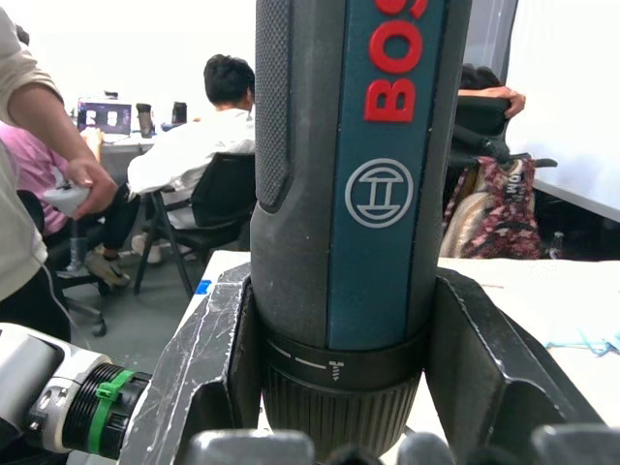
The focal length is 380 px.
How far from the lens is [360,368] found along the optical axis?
0.072 meters

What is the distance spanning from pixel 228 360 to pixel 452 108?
54 mm

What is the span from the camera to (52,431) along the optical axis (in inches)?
8.98

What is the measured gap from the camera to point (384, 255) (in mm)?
65

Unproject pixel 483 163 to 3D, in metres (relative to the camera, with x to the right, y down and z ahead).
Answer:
(0.435, -0.164, 0.958)

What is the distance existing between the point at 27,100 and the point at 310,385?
0.716 m

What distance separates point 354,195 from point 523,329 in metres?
0.037

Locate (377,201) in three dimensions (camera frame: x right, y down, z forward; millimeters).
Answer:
(11, -4, 62)

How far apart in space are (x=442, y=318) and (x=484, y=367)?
1.5cm

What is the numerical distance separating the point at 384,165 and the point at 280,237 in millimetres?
21

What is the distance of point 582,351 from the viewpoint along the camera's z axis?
1.515ft

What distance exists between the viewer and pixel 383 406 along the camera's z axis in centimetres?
7.7

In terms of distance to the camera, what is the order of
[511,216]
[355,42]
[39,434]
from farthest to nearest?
[511,216] → [39,434] → [355,42]

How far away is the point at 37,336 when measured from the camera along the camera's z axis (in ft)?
0.835

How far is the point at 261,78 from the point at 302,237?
0.027 metres

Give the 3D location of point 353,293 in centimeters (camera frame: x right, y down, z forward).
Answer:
(0.7, 1.1, 6.6)

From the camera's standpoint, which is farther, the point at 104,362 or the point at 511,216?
the point at 511,216

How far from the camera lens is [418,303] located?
72 millimetres

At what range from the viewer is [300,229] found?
64mm

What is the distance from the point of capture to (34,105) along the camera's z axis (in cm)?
59.4

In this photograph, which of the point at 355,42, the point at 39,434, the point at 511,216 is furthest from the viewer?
the point at 511,216

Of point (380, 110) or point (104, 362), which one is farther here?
point (104, 362)

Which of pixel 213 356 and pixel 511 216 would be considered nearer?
pixel 213 356
